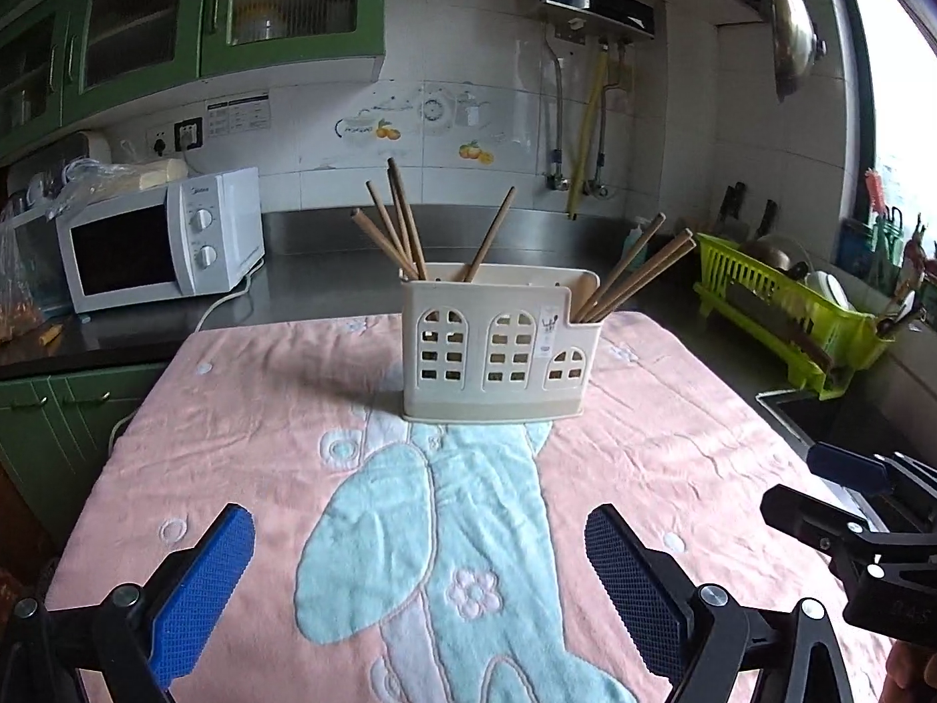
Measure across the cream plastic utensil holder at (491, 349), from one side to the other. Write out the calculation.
Physical size ≈ 15.6 cm
Edges: (501, 264), (501, 422)
Size in the image = 422 - 264 = 158 px
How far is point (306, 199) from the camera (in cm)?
99.9
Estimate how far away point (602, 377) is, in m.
0.488
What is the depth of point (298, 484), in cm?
33.1
